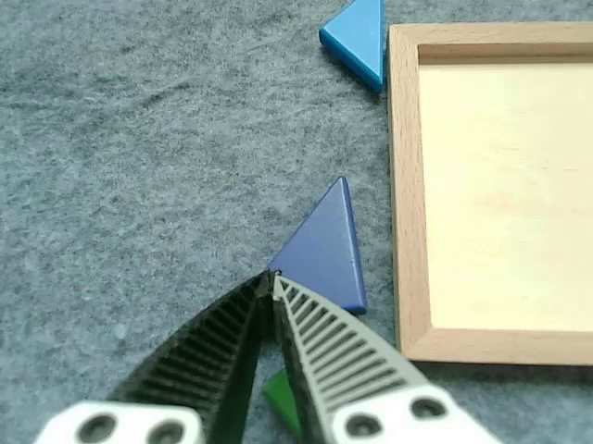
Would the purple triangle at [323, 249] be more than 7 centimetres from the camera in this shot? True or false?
true
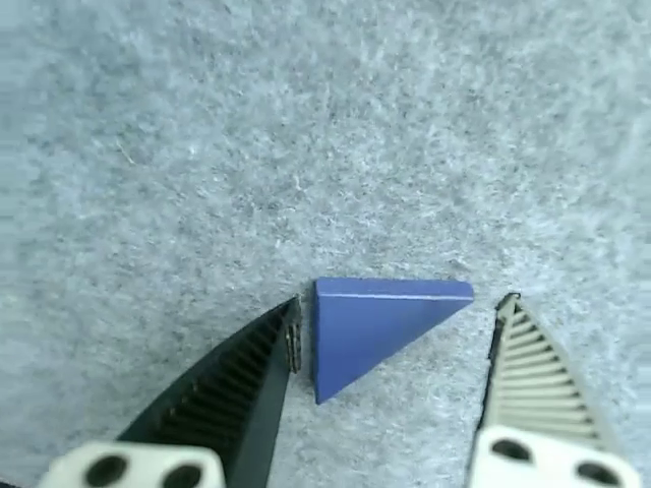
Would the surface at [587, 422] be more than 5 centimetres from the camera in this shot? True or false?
true
